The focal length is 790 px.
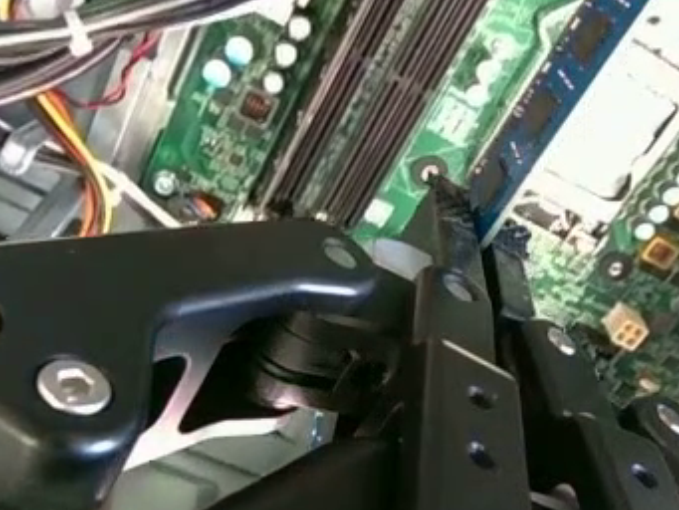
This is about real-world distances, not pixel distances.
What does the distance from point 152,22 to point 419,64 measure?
8.6cm

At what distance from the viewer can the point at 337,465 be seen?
0.081 metres

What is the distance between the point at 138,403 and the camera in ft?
0.244

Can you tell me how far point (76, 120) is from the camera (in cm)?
25.7

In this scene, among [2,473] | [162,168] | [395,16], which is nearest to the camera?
[2,473]

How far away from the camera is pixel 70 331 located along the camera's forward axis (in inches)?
3.09

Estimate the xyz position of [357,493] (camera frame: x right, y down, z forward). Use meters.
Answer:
(0.002, 0.024, 0.079)

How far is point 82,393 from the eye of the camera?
72 millimetres

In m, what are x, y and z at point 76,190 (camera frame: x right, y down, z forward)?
(-0.077, -0.019, 0.240)

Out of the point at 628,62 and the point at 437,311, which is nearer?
the point at 437,311

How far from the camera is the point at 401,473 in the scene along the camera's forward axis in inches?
3.13

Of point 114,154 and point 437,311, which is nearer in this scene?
point 437,311

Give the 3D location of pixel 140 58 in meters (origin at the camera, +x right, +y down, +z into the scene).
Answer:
(-0.060, -0.060, 0.250)

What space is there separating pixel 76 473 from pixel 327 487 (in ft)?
0.078

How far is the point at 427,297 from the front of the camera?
11.7 cm

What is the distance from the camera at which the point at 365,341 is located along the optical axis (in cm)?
11.1

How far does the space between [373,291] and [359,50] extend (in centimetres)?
13.4

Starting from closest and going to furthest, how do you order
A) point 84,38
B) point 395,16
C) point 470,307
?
point 470,307, point 84,38, point 395,16

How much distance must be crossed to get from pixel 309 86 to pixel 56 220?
82 millimetres

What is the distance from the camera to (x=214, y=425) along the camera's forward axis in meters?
0.105

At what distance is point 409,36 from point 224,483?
7.62 inches

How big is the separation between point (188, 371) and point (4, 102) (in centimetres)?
11.6

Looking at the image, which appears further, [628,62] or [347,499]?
[628,62]
